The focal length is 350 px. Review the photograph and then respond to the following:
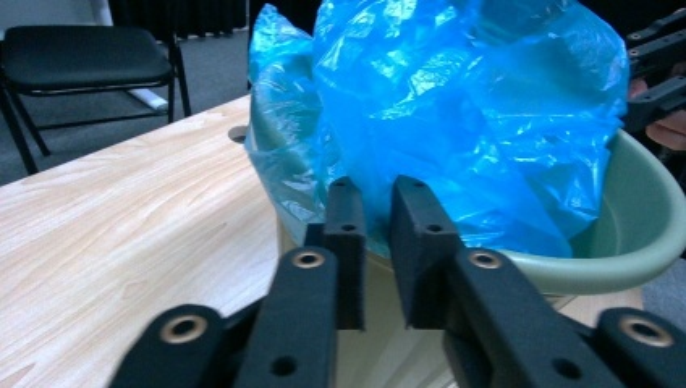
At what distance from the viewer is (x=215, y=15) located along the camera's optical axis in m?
2.324

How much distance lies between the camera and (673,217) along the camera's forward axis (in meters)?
0.148

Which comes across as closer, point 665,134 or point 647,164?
point 647,164

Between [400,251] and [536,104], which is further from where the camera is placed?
[536,104]

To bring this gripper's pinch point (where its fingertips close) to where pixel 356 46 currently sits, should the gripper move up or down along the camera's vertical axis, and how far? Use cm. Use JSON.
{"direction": "up", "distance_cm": 7.1}

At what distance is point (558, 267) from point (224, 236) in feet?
1.001

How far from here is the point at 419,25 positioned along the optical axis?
16.7cm

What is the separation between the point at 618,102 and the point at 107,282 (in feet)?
1.242

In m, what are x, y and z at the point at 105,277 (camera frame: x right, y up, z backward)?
(-0.198, -0.069, -0.292)

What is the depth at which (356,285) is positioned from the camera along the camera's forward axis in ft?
0.263

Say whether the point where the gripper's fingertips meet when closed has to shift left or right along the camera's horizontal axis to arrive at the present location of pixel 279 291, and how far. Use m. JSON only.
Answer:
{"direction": "left", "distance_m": 0.021}

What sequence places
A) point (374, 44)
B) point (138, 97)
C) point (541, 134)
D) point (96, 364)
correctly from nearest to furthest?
point (374, 44) → point (541, 134) → point (96, 364) → point (138, 97)

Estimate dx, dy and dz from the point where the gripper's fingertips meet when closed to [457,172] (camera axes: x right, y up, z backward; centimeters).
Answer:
(3.7, 1.6, -2.9)

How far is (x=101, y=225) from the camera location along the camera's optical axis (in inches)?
12.99

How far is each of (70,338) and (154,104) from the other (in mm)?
1506

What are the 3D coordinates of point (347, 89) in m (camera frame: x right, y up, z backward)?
(0.002, 0.040, -0.133)

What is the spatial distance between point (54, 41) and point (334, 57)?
1219 mm

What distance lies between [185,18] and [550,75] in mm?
2487

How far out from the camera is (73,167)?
38.3 cm

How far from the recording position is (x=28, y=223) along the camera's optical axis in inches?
12.47

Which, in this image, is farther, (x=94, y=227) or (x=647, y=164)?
(x=94, y=227)

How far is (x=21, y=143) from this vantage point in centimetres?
88.8

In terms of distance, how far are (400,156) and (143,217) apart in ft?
1.023

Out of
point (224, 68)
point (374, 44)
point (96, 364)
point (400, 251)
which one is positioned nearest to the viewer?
point (400, 251)

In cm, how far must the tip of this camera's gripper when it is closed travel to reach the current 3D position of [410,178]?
1.7

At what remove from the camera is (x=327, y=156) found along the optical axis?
5.15 inches

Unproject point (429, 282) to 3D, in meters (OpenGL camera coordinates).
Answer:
(0.020, -0.020, -0.080)
